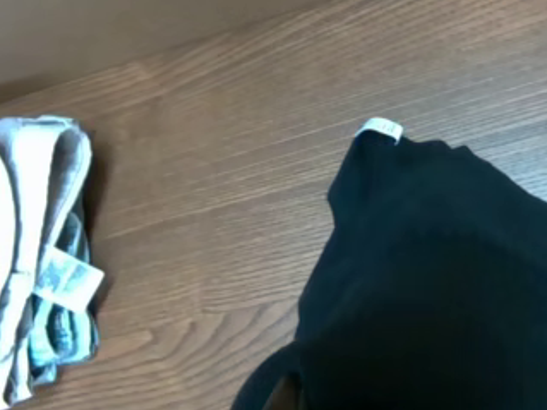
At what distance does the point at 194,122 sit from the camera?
508 mm

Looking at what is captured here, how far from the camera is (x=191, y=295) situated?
0.470 m

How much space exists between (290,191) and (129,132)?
6.57 inches

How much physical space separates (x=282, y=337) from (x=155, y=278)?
0.123m

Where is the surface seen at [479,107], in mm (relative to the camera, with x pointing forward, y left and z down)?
(433, -165, -78)

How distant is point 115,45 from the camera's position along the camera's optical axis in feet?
1.679

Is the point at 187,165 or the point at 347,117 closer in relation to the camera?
the point at 347,117

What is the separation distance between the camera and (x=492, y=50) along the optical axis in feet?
1.445

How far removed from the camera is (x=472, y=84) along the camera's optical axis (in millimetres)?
439

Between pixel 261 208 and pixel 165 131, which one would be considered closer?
pixel 261 208

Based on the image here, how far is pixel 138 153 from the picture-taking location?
518 mm

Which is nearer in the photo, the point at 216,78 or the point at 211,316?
the point at 211,316

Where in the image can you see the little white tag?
[381,127]

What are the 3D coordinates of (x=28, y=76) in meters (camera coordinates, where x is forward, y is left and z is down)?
(0.537, 0.224, -0.118)

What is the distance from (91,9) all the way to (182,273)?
222 mm

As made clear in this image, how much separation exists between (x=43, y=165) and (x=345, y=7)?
0.281 m

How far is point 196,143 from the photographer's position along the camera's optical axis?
1.648 feet

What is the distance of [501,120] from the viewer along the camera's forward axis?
425 mm
